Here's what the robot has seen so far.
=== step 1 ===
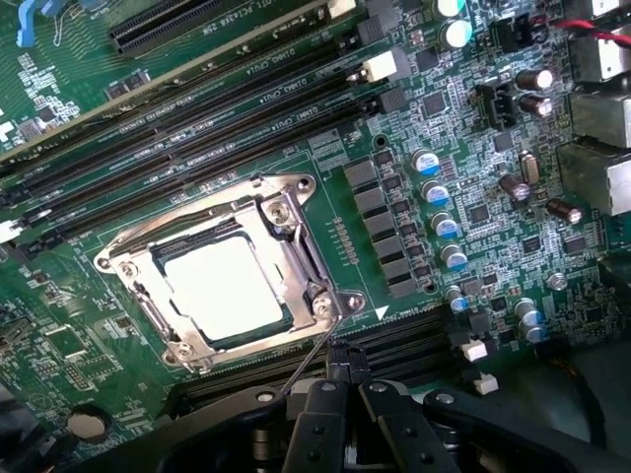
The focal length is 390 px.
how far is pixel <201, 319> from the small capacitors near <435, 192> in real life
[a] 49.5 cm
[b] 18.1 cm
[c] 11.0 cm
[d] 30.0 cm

[c]

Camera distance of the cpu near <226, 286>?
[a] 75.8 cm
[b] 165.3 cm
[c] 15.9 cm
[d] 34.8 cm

[c]

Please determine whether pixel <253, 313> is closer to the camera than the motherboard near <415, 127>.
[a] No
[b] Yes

[a]

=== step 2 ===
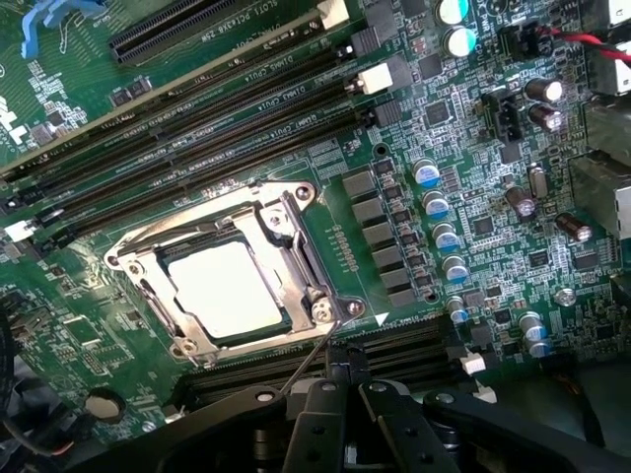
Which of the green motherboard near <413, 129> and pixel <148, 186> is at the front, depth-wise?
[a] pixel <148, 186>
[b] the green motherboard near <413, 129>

[b]

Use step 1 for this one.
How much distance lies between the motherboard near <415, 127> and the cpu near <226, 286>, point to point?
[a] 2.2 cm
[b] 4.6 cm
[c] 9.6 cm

[c]

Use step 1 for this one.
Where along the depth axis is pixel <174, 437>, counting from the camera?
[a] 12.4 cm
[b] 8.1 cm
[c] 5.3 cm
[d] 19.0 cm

[b]

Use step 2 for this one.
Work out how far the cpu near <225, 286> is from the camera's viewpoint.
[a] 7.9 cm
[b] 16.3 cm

[b]

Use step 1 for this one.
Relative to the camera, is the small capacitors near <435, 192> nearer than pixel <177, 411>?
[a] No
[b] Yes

[b]

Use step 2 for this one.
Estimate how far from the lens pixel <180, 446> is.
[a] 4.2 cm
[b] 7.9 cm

[b]

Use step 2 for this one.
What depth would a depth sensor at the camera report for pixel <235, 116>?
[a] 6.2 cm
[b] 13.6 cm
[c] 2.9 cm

[b]

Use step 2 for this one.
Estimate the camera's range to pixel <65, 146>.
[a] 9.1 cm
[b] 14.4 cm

[b]

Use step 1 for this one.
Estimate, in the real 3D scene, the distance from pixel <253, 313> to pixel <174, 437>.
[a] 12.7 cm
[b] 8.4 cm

[b]

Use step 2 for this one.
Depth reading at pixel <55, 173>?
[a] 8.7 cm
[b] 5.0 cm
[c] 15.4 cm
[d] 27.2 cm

[c]

